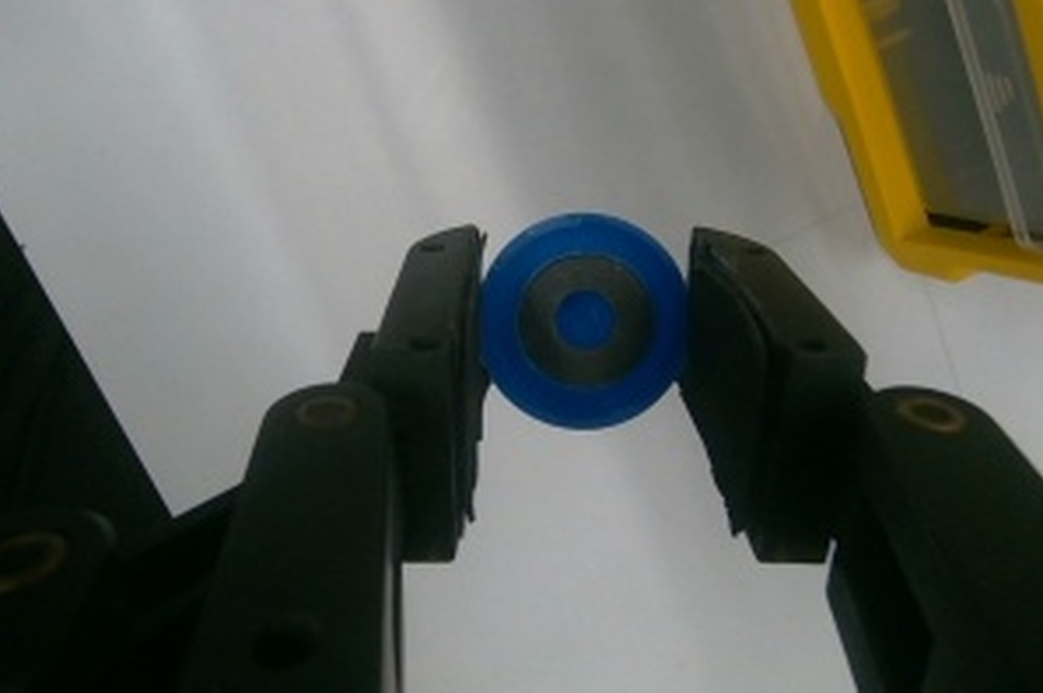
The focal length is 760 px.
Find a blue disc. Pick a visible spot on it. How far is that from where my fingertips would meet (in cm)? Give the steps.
Where the fingertips would meet: at (583, 331), depth ≈ 11.2 cm
Blue disc: at (582, 285), depth ≈ 8.9 cm
Ahead = object depth − fingertip depth = 8.9 − 11.2 = -2.3 cm
Right of the fingertips ≈ -0.2 cm
Down from the fingertips ≈ -0.7 cm
Total distance = √(ahead² + right² + down²) = √((-2.3)² + (-0.2)² + (-0.7)²) = 2.4 cm
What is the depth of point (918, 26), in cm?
26.7
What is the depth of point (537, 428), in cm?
33.8
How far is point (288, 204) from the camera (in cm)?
30.8
